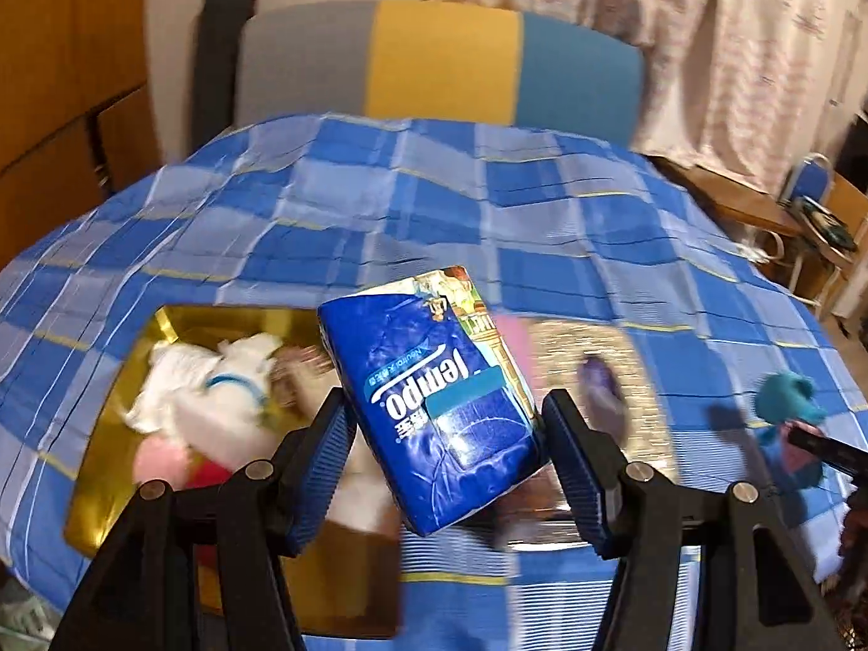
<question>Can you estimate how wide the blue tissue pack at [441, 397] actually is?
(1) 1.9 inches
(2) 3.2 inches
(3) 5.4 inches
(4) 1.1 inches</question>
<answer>1</answer>
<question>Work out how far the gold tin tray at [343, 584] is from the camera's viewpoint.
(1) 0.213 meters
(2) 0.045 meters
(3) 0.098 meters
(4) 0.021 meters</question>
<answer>1</answer>
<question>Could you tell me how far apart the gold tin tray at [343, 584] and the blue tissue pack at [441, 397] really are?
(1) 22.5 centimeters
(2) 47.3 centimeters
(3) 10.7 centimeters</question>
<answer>1</answer>
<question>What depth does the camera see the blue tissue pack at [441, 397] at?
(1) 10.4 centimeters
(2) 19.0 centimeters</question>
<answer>1</answer>
